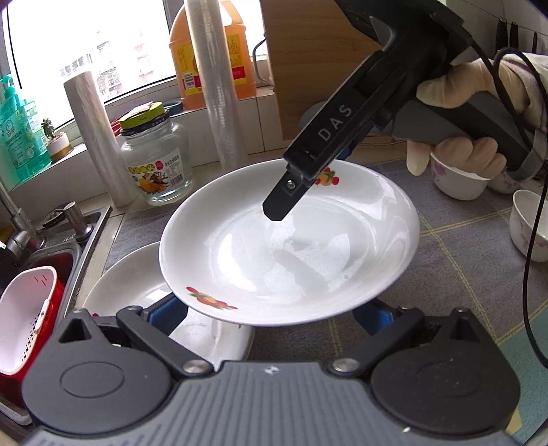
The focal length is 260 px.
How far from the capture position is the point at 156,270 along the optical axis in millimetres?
244

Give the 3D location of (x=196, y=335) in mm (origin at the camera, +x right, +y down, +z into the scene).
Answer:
(-66, 91, 204)

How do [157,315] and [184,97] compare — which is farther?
[184,97]

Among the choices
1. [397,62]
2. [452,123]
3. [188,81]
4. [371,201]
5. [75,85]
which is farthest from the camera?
[188,81]

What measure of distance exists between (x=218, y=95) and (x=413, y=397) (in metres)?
0.38

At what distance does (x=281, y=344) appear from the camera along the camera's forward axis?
0.654 ft

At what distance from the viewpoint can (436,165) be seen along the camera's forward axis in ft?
0.95

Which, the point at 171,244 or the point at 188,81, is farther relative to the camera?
the point at 188,81

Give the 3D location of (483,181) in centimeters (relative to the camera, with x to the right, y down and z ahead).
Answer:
(28.1, -6.6, 24.9)

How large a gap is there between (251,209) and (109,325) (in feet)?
0.49

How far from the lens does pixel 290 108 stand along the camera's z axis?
34.8cm

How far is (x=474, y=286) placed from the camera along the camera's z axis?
0.666ft

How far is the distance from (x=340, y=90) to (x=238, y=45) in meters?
0.35

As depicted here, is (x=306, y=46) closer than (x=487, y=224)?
No

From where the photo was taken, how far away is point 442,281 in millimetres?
217

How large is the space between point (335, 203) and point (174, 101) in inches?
16.42

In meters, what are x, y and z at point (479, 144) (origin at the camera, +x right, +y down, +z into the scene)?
(0.134, -0.056, 0.117)

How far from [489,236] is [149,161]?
47.8 centimetres

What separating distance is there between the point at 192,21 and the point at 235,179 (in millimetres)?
249

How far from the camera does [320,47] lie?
0.31 metres

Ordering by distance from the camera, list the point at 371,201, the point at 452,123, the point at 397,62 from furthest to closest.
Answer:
the point at 371,201 > the point at 452,123 > the point at 397,62

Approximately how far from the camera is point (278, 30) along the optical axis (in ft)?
0.97

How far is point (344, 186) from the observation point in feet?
0.66
